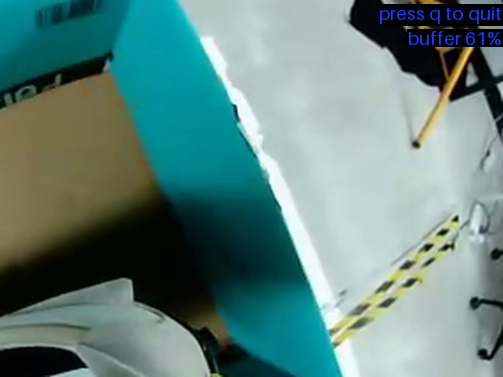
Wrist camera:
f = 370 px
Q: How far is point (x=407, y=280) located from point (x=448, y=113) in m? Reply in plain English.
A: Between point (x=407, y=280) and point (x=448, y=113), the distance is 1.02 m.
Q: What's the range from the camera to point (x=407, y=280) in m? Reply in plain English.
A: The camera is separated from point (x=407, y=280) by 1.55 m.
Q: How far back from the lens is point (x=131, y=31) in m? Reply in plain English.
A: The camera is separated from point (x=131, y=31) by 0.23 m.
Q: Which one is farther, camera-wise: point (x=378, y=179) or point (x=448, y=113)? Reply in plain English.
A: Ranking point (x=378, y=179) and point (x=448, y=113) by depth, the farther comes out as point (x=448, y=113).
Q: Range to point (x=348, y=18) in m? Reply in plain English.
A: The z-distance from the camera to point (x=348, y=18) is 1.67 m.
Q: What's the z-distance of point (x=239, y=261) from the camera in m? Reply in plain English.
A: The z-distance from the camera to point (x=239, y=261) is 0.24 m.
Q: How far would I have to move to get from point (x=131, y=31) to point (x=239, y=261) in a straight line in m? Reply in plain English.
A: Taking depth into account, point (x=131, y=31) and point (x=239, y=261) are 0.17 m apart.
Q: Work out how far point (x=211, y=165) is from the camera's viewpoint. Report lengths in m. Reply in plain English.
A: Seen from the camera, point (x=211, y=165) lies at a depth of 0.22 m.
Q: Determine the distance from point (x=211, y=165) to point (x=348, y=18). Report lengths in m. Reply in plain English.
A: The estimated distance from point (x=348, y=18) to point (x=211, y=165) is 1.74 m.
